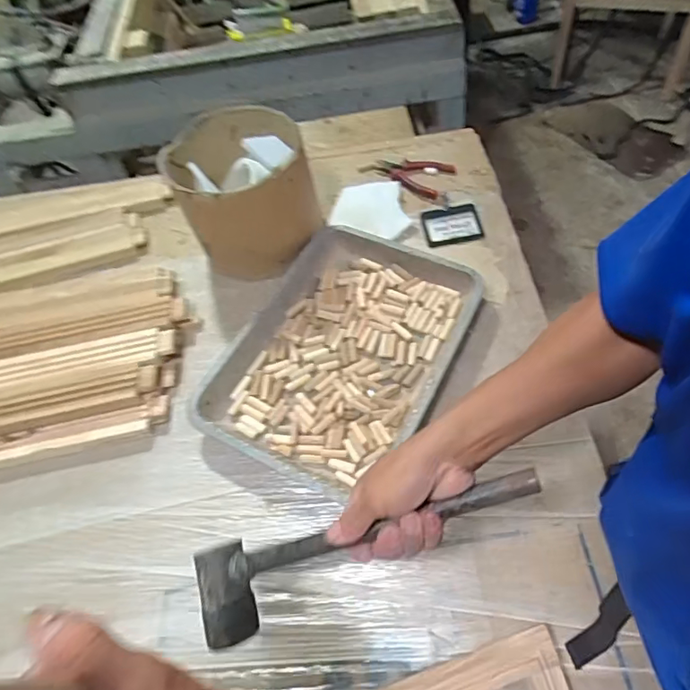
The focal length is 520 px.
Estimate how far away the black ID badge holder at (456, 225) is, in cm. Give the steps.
Opposite edges: (423, 230), (480, 220)
True span: about 10.3 cm
Span in the image = sqrt((480 - 423)^2 + (230 - 220)^2) = 58 px
Distance = focal length * true span / span in the image = 520 * 10.3 / 58 = 92.3 cm
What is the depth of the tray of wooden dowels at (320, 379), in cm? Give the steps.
Opposite edges: (400, 244), (282, 474)
True span: about 37.7 cm
Span in the image = sqrt((400 - 282)^2 + (474 - 244)^2) = 259 px
Distance = focal length * true span / span in the image = 520 * 37.7 / 259 = 75.7 cm
